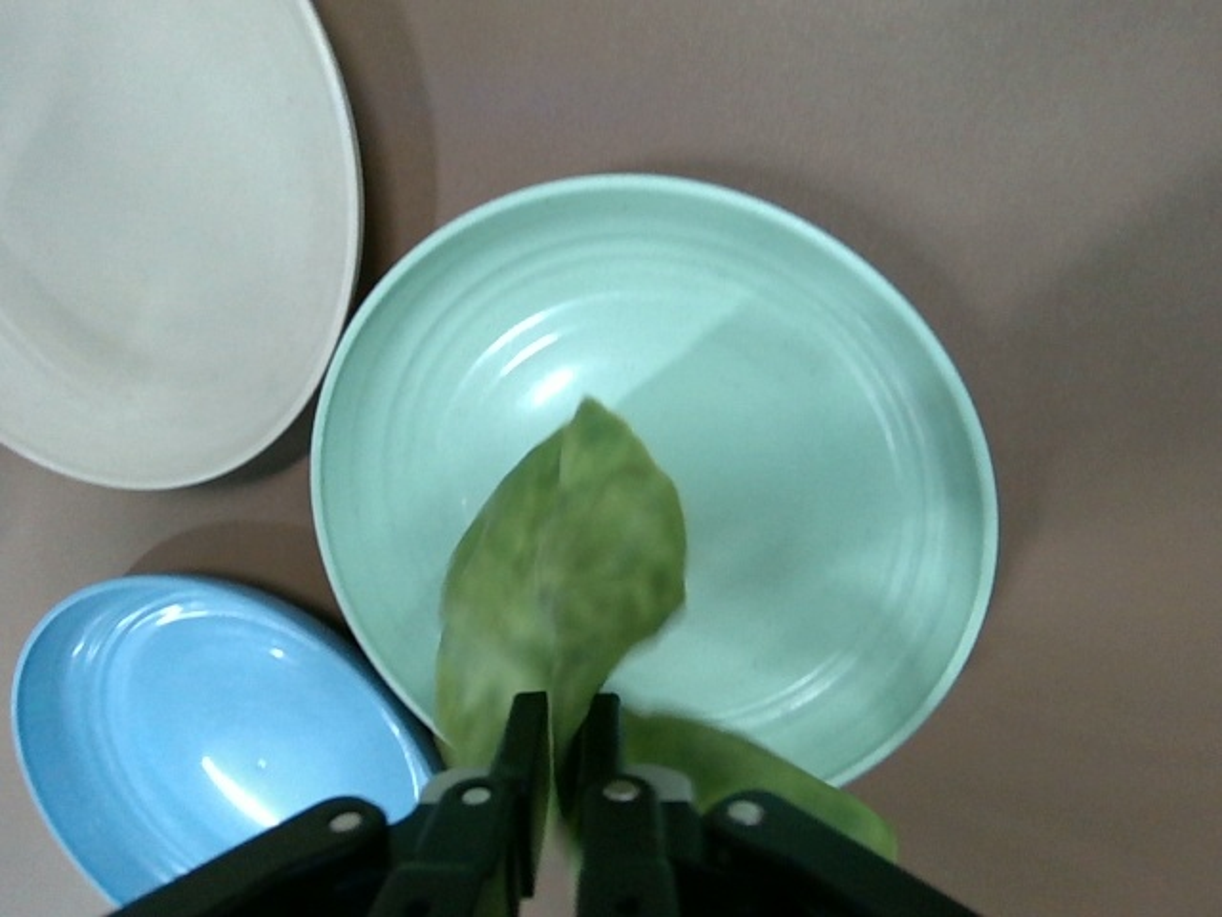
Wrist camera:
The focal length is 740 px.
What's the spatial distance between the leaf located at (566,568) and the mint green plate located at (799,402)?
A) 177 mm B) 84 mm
B
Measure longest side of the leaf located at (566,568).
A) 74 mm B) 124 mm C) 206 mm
A
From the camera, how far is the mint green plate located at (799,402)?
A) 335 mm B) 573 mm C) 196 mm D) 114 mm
C
